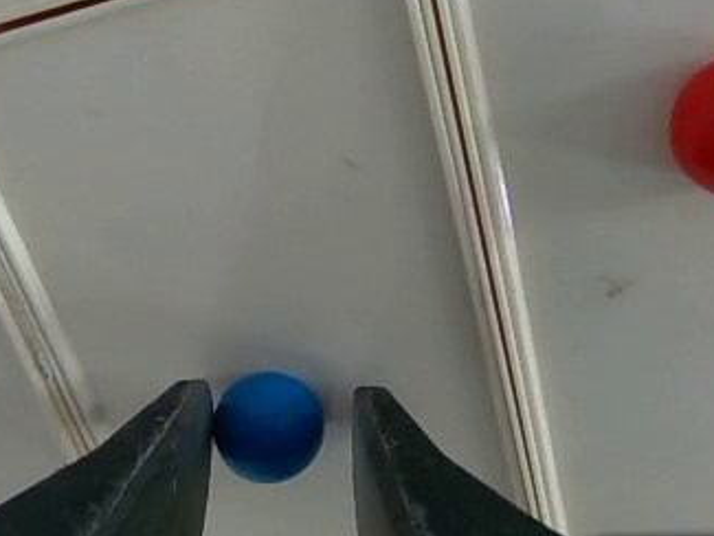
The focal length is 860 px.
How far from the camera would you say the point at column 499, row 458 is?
0.15 m
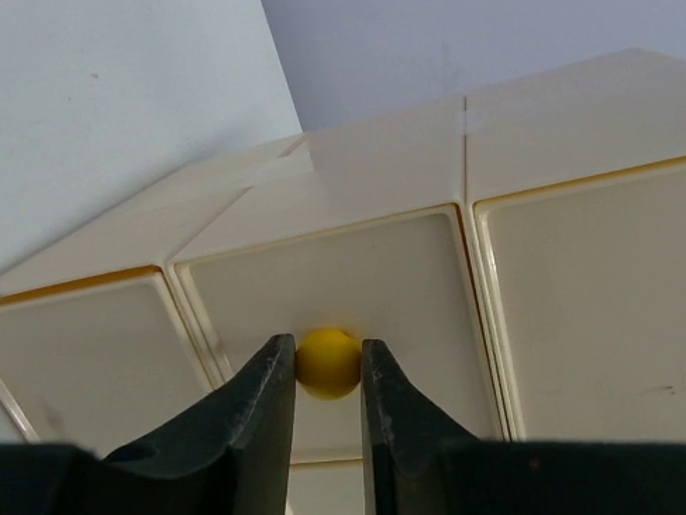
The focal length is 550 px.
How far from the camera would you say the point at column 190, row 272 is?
0.15 m
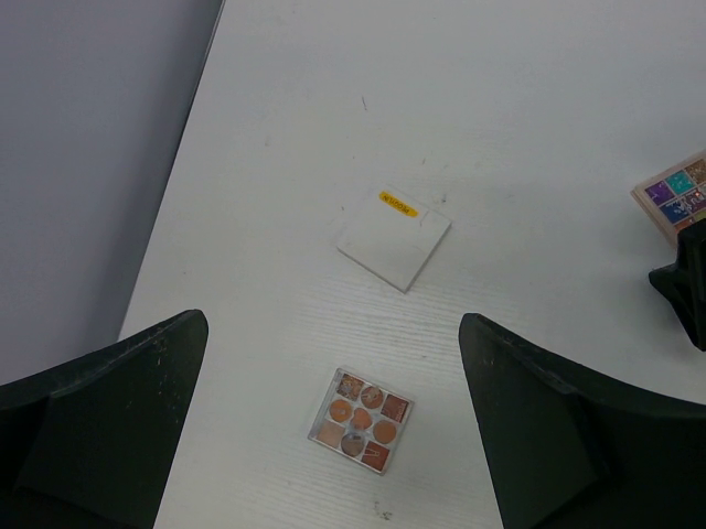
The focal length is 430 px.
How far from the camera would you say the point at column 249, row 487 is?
0.37 m
